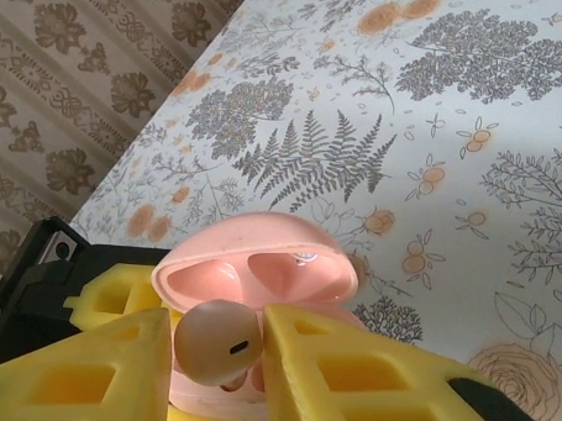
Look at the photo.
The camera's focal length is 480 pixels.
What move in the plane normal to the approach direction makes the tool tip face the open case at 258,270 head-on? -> Move 0.4 inches to the right and 0.1 inches up.
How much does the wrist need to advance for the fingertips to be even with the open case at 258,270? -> 0.6 inches or so.
